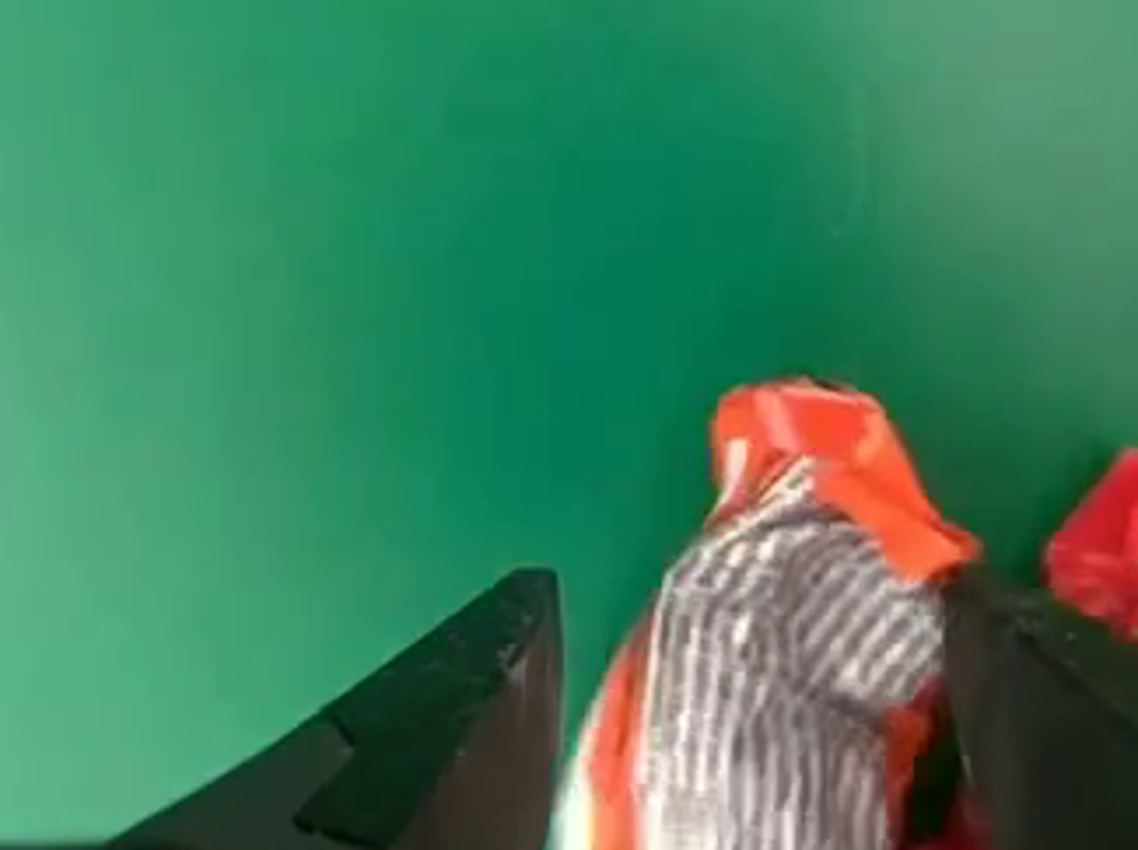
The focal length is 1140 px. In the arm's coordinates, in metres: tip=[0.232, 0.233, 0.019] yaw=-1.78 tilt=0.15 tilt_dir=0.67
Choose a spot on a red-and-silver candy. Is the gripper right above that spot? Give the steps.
Red-and-silver candy: at (768, 676)
Where the gripper would land: (765, 614)
Error right in the picture ≈ 0.000 m
Error up in the picture ≈ -0.007 m
Picture right, in the arm's axes = (cos(yaw), sin(yaw)) = (cos(-1.78), sin(-1.78)) = (-0.208, -0.978)
Picture up, in the arm's axes = (-sin(yaw), cos(yaw)) = (0.978, -0.208)
Move = error right × picture right + error up × picture up = 0.000 × (-0.208, -0.978) + (-0.007) × (0.978, -0.208) = (-0.007, 0.001) m
Goal = tip + move = (0.232, 0.233) + (-0.007, 0.001) = (0.225, 0.234) m
Length of the move = √((-0.007)² + 0.001²) = 0.007 m
Lined up (within 0.02 m)? 0.007 < 0.02, so yes
